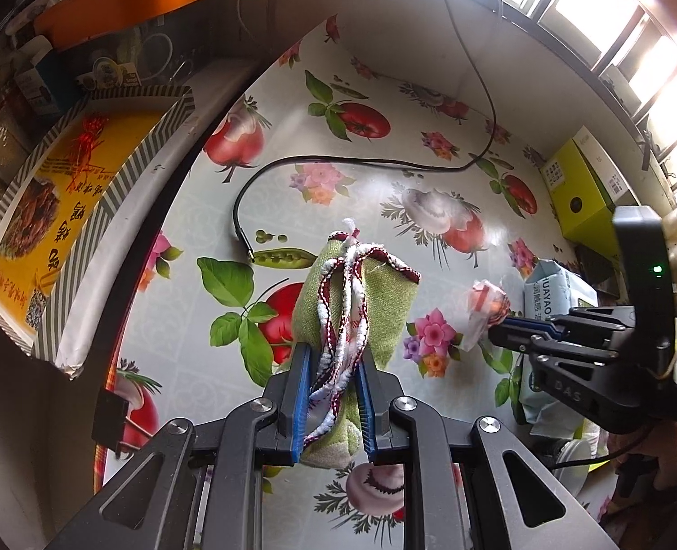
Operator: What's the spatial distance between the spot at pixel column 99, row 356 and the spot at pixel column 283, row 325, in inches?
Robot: 6.8 inches.
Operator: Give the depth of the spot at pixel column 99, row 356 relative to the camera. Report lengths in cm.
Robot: 16.3 centimeters.
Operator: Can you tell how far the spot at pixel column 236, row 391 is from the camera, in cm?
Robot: 17.0 centimeters.
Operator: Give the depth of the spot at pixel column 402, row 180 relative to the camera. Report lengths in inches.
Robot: 10.7 inches.
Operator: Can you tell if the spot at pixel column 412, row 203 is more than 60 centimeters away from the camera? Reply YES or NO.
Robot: NO.
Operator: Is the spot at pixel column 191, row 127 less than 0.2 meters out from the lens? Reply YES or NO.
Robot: NO.
